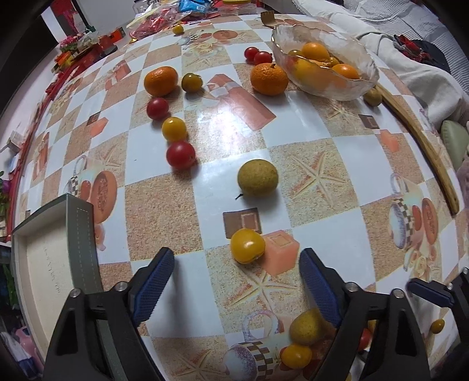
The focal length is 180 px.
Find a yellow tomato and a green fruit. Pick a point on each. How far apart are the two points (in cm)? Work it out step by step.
Yellow tomato: pixel (248, 243), depth ≈ 10.6 cm
Green fruit: pixel (258, 176), depth ≈ 11.1 cm
Offset across the image ≈ 4.1 cm
Depth offset = 11.1 - 10.6 = 0.5 cm
Distance = √(offset across the image² + depth offset²) = √(4.1² + 0.5²) = 4.1 cm
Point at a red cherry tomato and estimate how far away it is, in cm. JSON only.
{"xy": [181, 152], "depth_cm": 12.5}
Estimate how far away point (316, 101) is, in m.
0.154
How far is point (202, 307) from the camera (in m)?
0.111
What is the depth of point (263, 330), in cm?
10.4
